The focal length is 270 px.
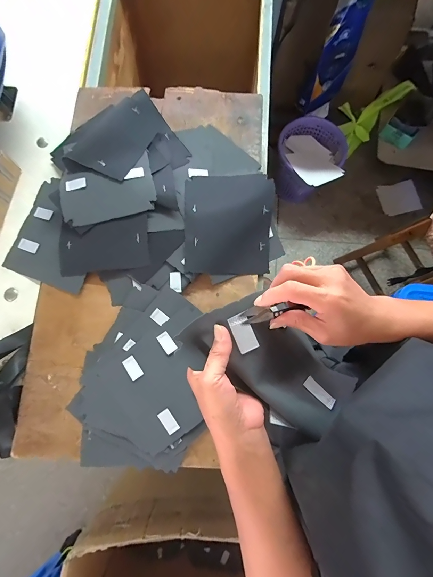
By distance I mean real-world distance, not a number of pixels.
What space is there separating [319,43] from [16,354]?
174.3 cm

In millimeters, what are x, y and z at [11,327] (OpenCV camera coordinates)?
(-370, 71, 498)

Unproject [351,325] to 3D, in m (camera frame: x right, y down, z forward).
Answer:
(0.122, 0.034, 0.250)

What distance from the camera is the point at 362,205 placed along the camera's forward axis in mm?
1480

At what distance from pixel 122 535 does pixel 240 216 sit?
740 mm

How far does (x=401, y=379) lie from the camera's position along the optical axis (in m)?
0.220

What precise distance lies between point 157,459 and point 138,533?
1.067 ft

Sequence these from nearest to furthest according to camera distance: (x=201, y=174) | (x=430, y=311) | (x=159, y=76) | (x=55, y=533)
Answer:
(x=430, y=311) → (x=201, y=174) → (x=159, y=76) → (x=55, y=533)

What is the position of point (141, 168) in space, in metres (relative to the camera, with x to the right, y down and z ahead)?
(-0.139, -0.222, 0.511)

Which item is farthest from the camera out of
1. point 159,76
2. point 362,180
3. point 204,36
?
point 362,180

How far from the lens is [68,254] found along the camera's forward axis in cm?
50.3

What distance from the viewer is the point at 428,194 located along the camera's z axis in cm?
139.4

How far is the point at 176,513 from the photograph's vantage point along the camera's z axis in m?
0.677

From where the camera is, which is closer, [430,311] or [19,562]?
[430,311]

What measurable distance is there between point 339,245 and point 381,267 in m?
0.237

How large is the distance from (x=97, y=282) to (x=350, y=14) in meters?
1.223

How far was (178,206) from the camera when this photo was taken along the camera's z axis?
0.504 m

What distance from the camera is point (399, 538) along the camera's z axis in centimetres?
14.0

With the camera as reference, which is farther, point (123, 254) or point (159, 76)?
point (159, 76)

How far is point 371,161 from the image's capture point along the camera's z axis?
1450 millimetres

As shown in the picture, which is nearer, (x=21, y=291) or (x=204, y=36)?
(x=21, y=291)

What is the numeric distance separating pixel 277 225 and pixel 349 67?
725mm

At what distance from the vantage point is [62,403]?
46.9 centimetres
